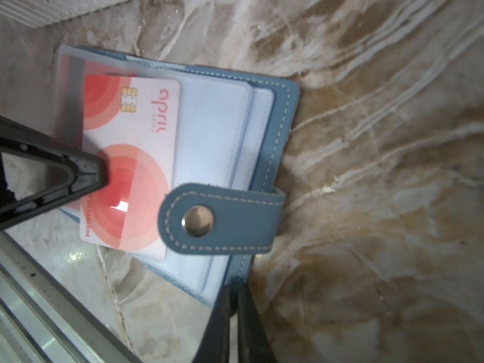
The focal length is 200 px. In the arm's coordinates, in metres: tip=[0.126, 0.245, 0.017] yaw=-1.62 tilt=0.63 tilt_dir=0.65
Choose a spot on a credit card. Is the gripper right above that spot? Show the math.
Credit card: pixel (133, 163)
Spot straight below the gripper: (236, 291)
Offset right in the image: about -0.053 m
Offset up in the image: about 0.059 m
Image right, in the arm's axes = (cos(yaw), sin(yaw)) = (cos(-1.62), sin(-1.62)) = (-0.049, -0.999)
Image up, in the arm's axes = (-sin(yaw), cos(yaw)) = (0.999, -0.049)
Move = offset right * image right + offset up * image up = -0.053 * (-0.049, -0.999) + 0.059 * (0.999, -0.049) = (0.062, 0.050) m
Goal = tip + move = (0.126, 0.245) + (0.062, 0.050) = (0.188, 0.295) m
Distance to move = sqrt(0.062^2 + 0.050^2) = 0.080 m
Lined up (within 0.02 m)? 0.080 >= 0.02, so no
